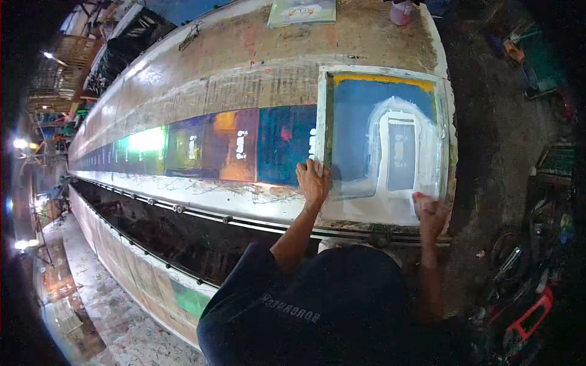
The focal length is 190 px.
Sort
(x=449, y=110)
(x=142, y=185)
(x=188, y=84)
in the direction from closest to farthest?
(x=449, y=110) < (x=188, y=84) < (x=142, y=185)

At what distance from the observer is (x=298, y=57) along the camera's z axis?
601 millimetres

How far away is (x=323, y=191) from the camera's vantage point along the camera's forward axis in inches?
22.10

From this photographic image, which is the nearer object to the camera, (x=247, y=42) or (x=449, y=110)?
(x=449, y=110)

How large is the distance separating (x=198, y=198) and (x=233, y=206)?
206 millimetres

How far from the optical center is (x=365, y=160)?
0.587 m

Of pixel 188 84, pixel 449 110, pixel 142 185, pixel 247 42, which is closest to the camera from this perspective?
pixel 449 110

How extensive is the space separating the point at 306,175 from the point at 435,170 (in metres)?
0.452

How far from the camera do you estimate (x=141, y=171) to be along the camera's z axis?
912mm

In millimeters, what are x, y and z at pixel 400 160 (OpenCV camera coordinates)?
(331, -91, 552)

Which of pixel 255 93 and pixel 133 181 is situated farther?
pixel 133 181

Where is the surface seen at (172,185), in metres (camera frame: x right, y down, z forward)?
(-0.663, -0.017, 0.822)

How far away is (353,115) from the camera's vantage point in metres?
0.574

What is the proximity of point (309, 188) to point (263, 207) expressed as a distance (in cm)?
21.8

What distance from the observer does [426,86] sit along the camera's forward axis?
48.7cm

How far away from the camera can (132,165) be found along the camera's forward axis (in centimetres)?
94.2

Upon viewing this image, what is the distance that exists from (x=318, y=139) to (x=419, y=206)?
0.380 m

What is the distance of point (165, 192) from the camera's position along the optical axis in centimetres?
83.5

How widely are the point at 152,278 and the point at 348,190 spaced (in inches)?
61.57

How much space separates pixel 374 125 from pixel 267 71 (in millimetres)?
461

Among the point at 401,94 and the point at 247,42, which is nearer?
the point at 401,94

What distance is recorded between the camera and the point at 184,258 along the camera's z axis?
145.5cm

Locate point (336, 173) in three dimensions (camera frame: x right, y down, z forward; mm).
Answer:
(122, -50, 618)
